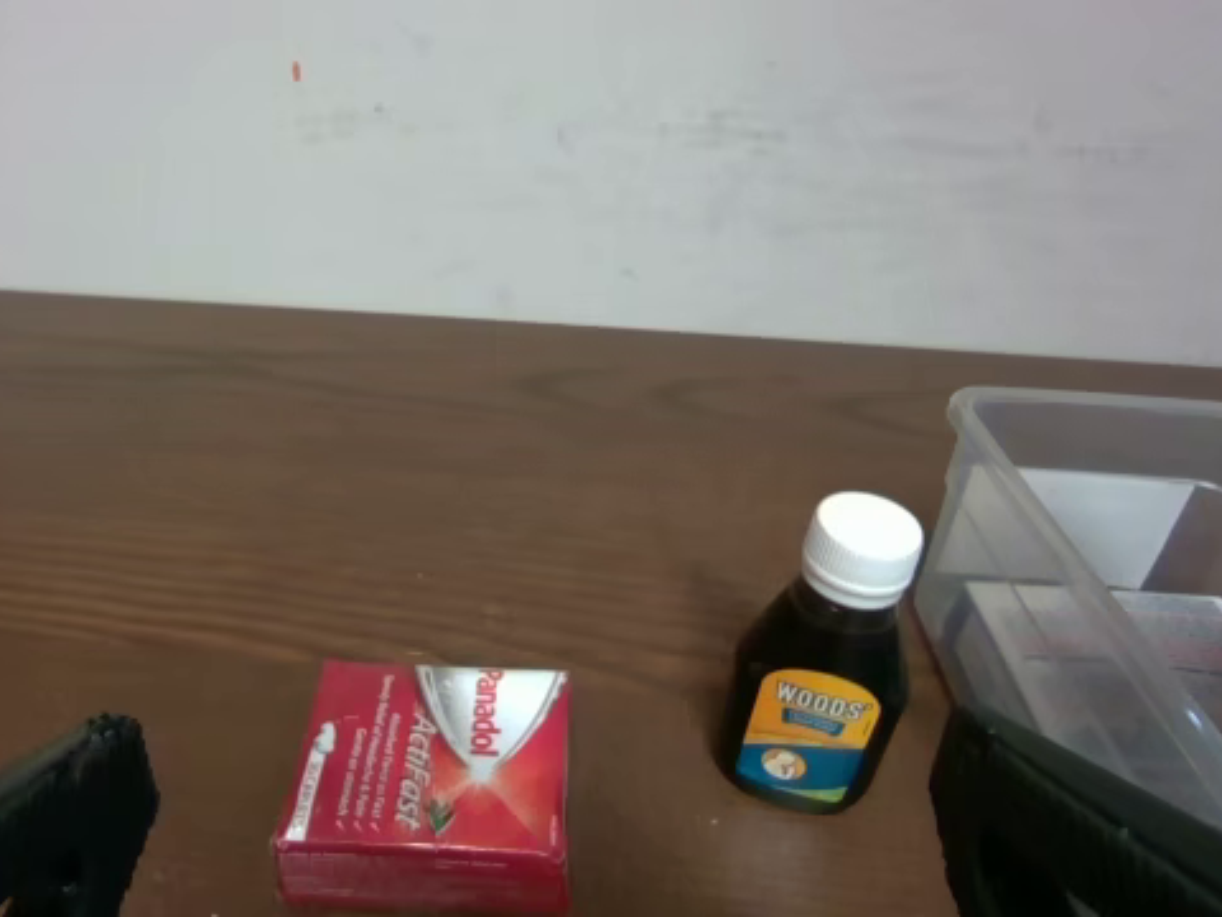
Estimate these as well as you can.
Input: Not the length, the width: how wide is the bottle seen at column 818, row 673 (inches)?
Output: Just about 1.9 inches.
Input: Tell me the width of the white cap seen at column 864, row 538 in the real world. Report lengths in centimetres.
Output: It measures about 2.9 centimetres.
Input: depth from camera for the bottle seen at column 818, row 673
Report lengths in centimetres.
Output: 24.7 centimetres.
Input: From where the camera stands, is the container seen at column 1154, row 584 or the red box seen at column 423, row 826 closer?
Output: Should be the red box.
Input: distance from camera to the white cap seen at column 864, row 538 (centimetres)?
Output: Roughly 23.0 centimetres from the viewpoint.
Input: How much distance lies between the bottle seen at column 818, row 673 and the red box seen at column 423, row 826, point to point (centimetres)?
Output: Straight line: 12.5 centimetres.
